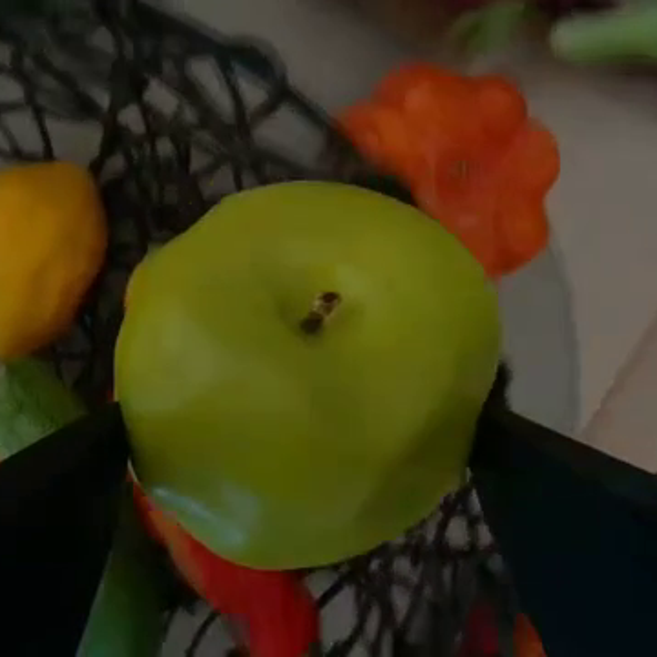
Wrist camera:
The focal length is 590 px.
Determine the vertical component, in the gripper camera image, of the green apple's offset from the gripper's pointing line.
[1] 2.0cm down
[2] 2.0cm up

[2]

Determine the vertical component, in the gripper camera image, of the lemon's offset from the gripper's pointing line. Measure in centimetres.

1.1cm up.

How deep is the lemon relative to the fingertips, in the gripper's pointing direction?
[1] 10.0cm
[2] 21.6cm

[1]

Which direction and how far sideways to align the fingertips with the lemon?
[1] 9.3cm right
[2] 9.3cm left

[2]

